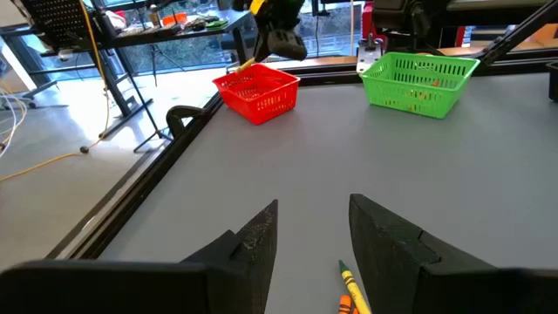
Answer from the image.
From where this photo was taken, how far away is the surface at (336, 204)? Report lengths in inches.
approximately 12.8 inches

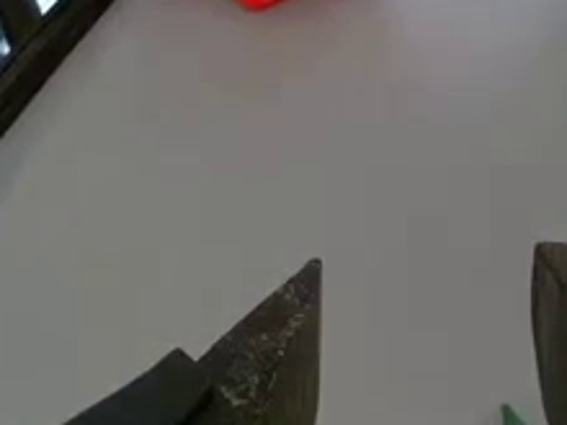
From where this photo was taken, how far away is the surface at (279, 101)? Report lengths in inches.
approximately 16.5 inches

